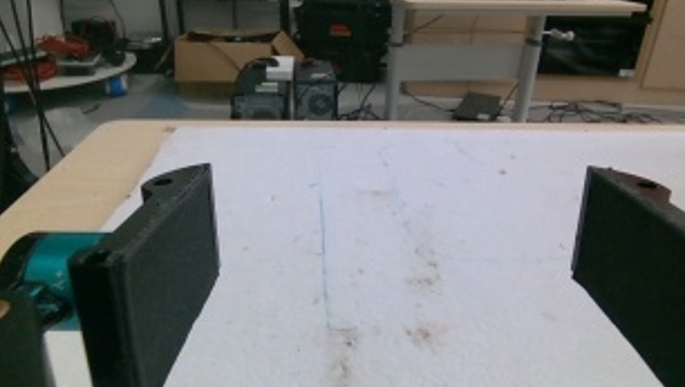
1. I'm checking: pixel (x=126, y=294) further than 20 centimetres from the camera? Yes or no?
no
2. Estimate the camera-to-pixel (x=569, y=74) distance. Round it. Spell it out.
two hundred sixty-nine centimetres
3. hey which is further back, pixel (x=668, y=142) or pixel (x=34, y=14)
pixel (x=34, y=14)
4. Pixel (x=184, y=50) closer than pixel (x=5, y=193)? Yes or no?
no
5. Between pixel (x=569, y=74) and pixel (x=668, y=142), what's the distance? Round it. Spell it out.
two hundred fifty-three centimetres
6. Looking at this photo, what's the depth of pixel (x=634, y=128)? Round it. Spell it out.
forty-eight centimetres
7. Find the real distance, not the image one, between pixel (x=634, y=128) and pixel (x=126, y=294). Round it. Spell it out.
fifty-three centimetres
